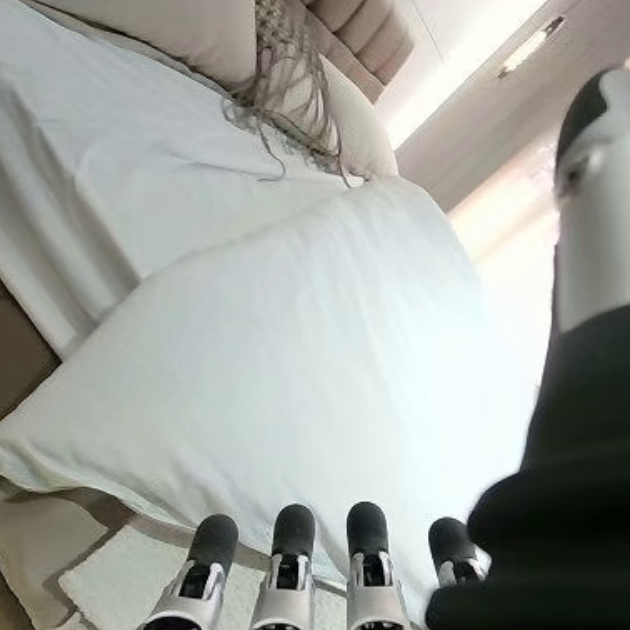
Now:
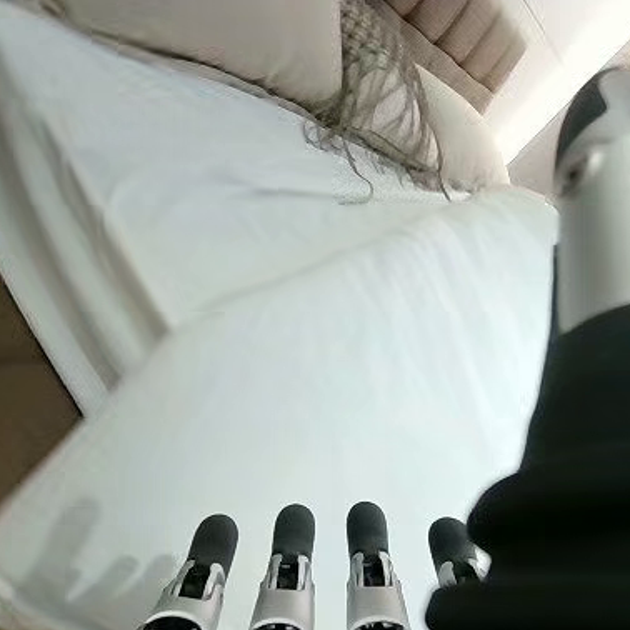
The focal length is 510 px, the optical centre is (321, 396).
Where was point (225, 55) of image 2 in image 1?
[155, 33]
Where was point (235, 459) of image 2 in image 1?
[208, 371]
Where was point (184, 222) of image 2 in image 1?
[138, 189]
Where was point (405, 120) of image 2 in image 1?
[311, 107]
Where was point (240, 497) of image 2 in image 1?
[214, 397]
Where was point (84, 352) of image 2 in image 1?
[53, 294]
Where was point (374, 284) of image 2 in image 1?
[297, 252]
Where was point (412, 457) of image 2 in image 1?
[328, 377]
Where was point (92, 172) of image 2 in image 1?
[59, 139]
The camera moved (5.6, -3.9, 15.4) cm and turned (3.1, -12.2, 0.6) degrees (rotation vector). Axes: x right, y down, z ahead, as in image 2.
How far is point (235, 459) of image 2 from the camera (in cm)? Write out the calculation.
Match in image 1: (208, 371)
Lens distortion: small
Without the rotation = (208, 371) rotated by (-3.1, 12.2, -0.6) degrees = (318, 400)
Parallax in x = 318 − 235 = 83 px
Pixels from centre = 318 − 321 = -3 px
Depth = (focal length × move right − pixels from centre × move ahead) / parallax = (510 × 5.6 − (-3) × 15.4) / 83 = (2856 − (-46.2)) / 83 = 2902.2 / 83 = 35.0 cm
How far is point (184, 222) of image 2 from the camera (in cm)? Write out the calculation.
Match in image 1: (138, 189)
Lens distortion: small
Without the rotation = (138, 189) rotated by (-3.1, 12.2, -0.6) degrees = (254, 231)
Parallax in x = 254 − 184 = 70 px
Pixels from centre = 254 − 321 = -67 px
Depth = (focal length × move right − pixels from centre × move ahead) / parallax = (510 × 5.6 − (-67) × 15.4) / 70 = (2856 − (-1031.8)) / 70 = 3887.8 / 70 = 55.5 cm
